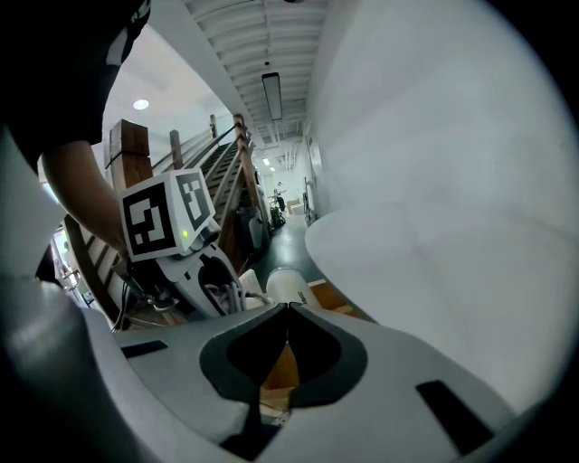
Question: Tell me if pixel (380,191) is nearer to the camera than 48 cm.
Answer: no

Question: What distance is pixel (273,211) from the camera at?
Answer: approx. 398.5 cm

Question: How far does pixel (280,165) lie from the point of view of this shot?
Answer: approx. 433.1 cm

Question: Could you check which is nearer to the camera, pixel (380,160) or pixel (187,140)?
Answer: pixel (380,160)

